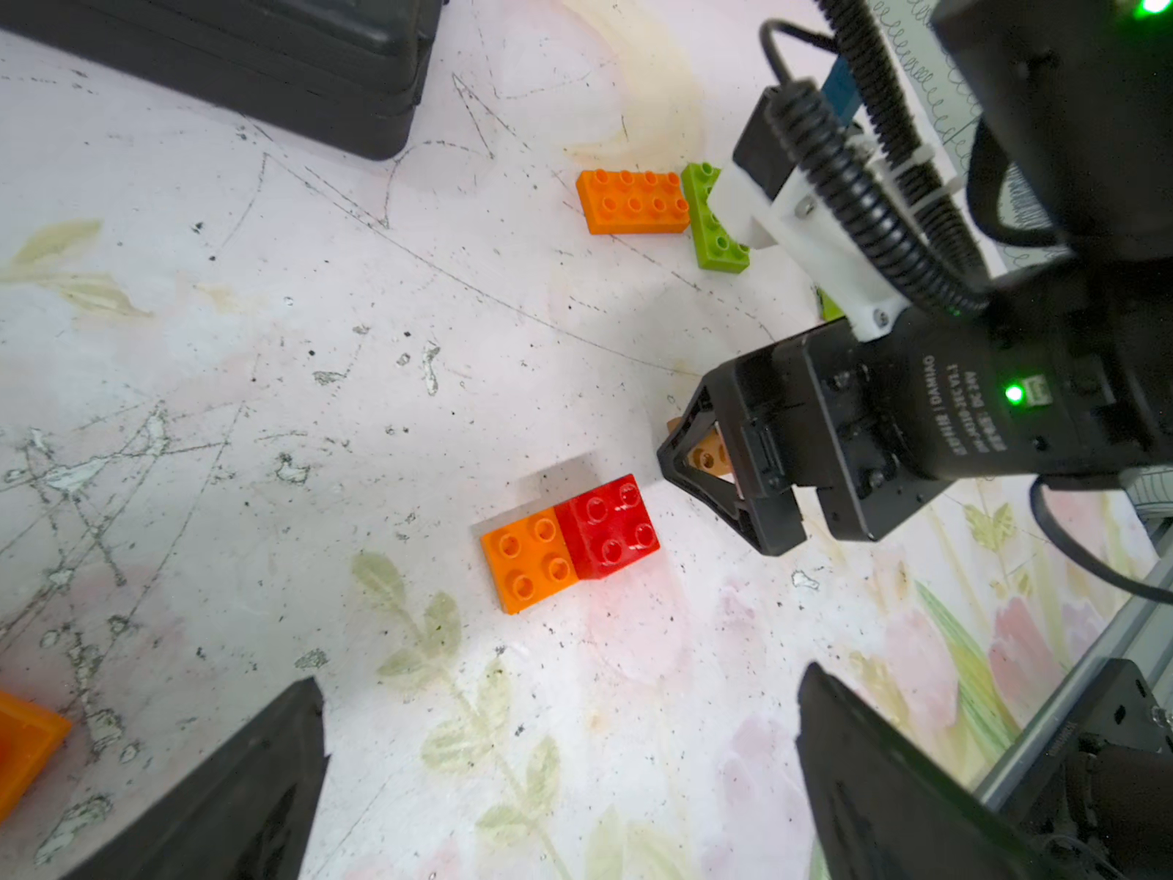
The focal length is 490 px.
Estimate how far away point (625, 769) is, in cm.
20.4
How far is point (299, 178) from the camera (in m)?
0.218
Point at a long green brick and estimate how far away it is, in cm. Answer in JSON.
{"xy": [723, 258], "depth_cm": 29.0}
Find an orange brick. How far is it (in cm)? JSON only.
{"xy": [630, 199], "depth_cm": 26.9}
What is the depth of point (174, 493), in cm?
17.2
